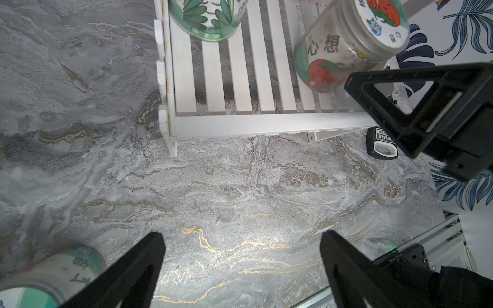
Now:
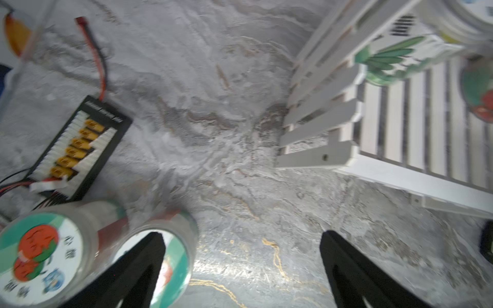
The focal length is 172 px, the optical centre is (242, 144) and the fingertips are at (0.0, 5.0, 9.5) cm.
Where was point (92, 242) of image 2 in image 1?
out of view
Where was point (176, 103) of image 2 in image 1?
[17, 128]
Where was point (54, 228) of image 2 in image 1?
out of view
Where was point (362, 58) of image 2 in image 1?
[180, 16]
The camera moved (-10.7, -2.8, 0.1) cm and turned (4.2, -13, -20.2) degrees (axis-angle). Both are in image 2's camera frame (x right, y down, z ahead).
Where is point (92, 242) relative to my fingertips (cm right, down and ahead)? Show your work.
Match in image 1: out of view, so can't triangulate
Depth by eye ≈ 17.4 cm
Right of the camera ≈ -15.2 cm
Down from the camera ≈ 9.3 cm
Offset = (right, down, depth) − fingertips = (-15.2, 9.3, 17.4) − (0.0, 5.0, 9.5) = (-15.2, 4.3, 7.9) cm
Is that point where the fingertips would close? no
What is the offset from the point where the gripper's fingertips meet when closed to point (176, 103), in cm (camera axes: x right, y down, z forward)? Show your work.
Match in image 1: (17, 128)
Lens distortion: small
With the camera's turn undone = (17, 128) rotated by (-4.2, 13, 20.2) degrees = (114, 88)
Disparity in x = 114 − 176 = -62 px
Pixels from centre = 114 − 242 = -128 px
Depth = (focal length × move right − pixels from centre × move ahead) / disparity = (172 × (-10.7) − (-128) × 0.1) / (-62) = (-1840.4 − (-12.8)) / (-62) = -1827.6 / (-62) = 29.5 cm
Right of the camera ≈ -11.4 cm
Down from the camera ≈ -6.6 cm
Offset = (right, down, depth) − fingertips = (-11.4, -6.6, 29.5) − (0.0, 5.0, 9.5) = (-11.4, -11.6, 20.0) cm
Is that point where the fingertips would close? no
